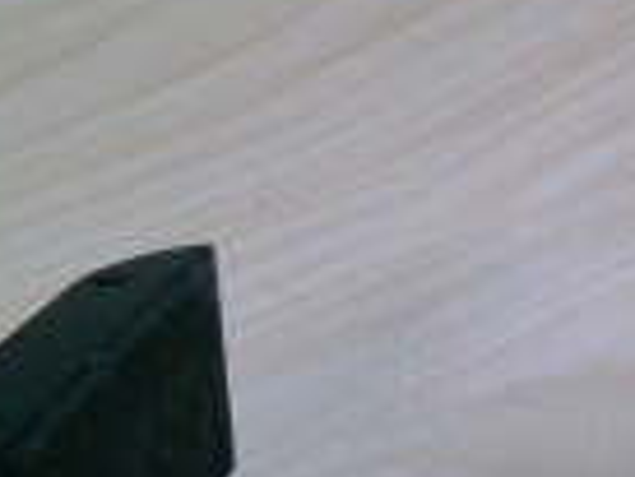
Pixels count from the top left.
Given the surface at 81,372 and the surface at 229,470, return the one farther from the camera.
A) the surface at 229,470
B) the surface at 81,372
A

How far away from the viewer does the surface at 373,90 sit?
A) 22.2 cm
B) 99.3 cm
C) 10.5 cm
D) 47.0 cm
A

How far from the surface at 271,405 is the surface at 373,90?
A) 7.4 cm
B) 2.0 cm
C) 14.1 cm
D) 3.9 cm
A

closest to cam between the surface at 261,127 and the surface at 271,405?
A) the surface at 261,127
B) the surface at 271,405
B

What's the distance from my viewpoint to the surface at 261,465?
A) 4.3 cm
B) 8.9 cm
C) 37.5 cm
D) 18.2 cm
D

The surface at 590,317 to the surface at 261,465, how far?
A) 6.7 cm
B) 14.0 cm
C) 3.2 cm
A

